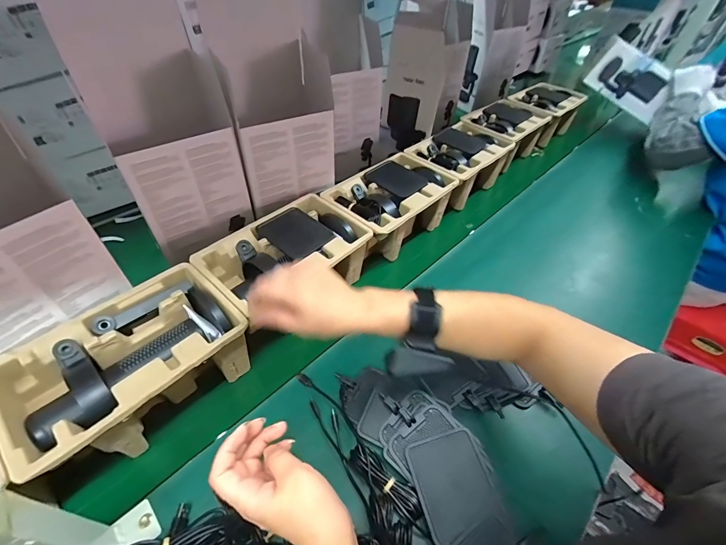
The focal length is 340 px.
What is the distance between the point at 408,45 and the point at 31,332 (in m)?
0.72

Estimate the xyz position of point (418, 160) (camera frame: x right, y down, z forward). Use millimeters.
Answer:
(110, -220, 676)

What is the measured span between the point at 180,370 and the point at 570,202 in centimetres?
117.9

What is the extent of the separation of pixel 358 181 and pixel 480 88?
0.74m

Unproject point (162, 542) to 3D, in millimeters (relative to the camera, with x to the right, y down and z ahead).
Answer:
(-170, 229, 290)

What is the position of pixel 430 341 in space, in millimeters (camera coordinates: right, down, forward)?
(73, 75, 370)

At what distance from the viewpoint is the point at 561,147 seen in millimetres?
1067

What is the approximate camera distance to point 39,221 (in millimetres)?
330

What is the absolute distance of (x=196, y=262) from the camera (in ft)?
1.51

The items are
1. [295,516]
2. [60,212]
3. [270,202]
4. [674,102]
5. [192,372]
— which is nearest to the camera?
[295,516]

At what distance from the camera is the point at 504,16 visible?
1145mm

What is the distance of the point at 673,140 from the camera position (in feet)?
2.58

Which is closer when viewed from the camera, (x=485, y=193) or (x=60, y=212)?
(x=60, y=212)

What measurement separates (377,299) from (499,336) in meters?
0.13

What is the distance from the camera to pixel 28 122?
1.703ft

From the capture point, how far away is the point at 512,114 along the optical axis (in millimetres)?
875

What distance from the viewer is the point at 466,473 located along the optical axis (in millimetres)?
371

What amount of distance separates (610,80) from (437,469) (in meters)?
1.23

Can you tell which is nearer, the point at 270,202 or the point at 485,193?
the point at 270,202

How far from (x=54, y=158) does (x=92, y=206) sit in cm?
10.1

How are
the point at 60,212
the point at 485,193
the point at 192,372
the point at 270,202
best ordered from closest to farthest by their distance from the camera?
the point at 60,212
the point at 192,372
the point at 270,202
the point at 485,193

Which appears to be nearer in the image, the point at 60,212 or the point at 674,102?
the point at 60,212

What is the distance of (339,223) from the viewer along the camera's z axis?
0.54 metres
